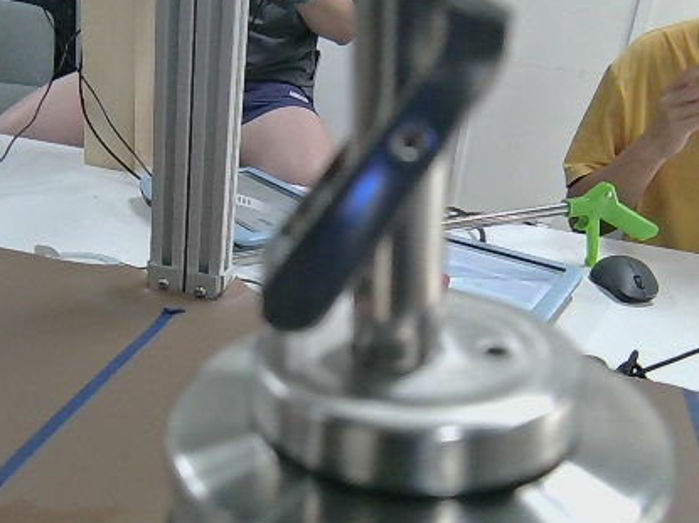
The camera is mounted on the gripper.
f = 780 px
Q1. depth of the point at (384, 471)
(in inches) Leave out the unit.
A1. 5.9

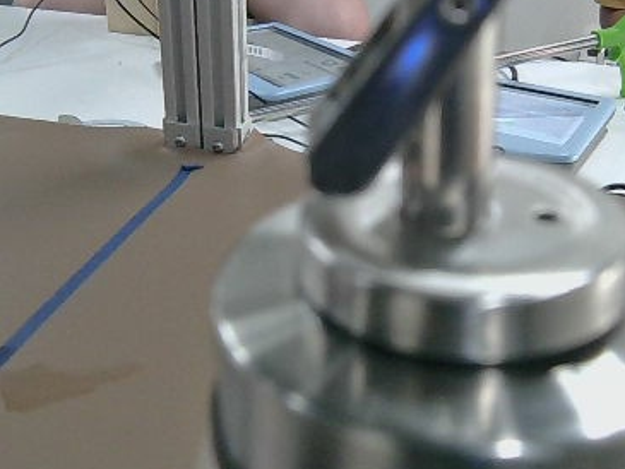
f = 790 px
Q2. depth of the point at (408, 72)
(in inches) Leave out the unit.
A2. 4.9

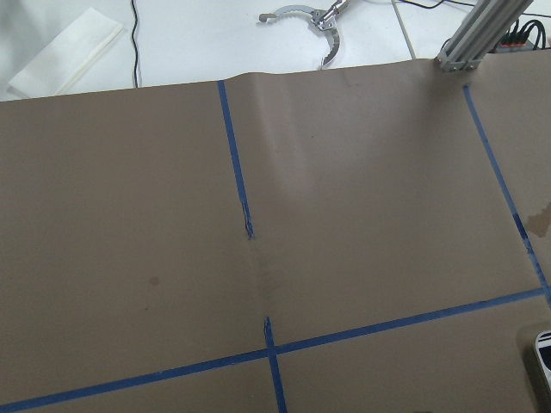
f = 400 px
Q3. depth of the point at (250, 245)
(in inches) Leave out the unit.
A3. 21.1

